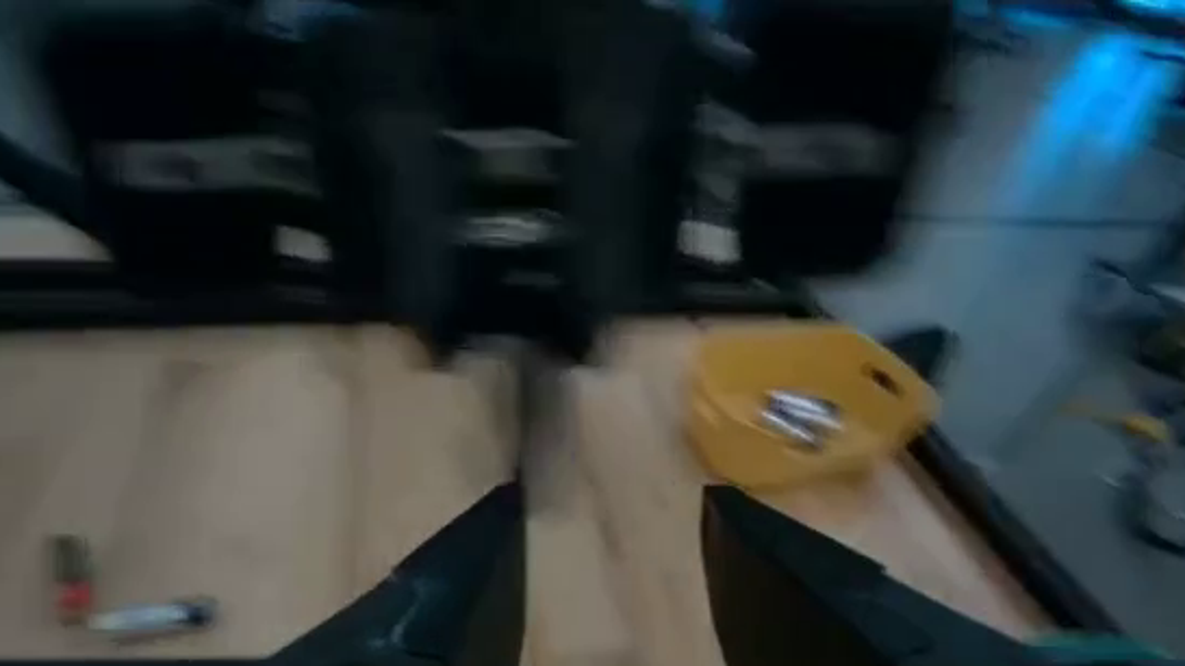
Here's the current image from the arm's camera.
[request] The yellow plastic bin width? (in metres)
[reply] 0.166 metres wide.
[request] Please tell me the depth of the yellow plastic bin as seen from the camera. (in metres)
[reply] 0.534 metres or so.
